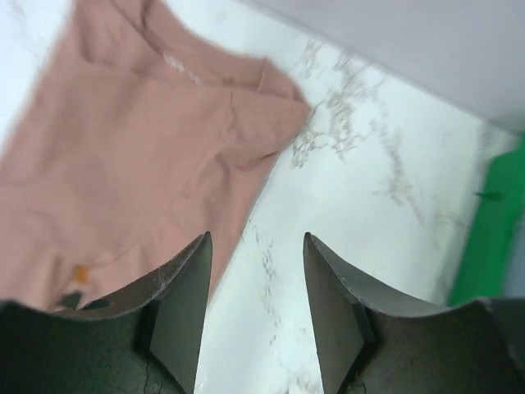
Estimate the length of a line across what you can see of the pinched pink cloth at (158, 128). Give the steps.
Physical size ≈ 27.2 cm
Endpoints: (82, 287), (201, 39)
Size in pixels = √((201 - 82)² + (287 - 39)²) = 275 px
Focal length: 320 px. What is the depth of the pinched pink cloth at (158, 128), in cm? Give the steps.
Distance = focal length × physical size / size in pixels = 320 × 27.2 / 275 = 31.7 cm
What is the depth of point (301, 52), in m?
0.335
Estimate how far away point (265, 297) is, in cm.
31.2
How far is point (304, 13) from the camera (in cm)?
31.4
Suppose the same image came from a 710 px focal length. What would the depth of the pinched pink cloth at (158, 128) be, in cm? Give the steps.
Distance = focal length × physical size / size in pixels = 710 × 27.2 / 275 = 70.2 cm
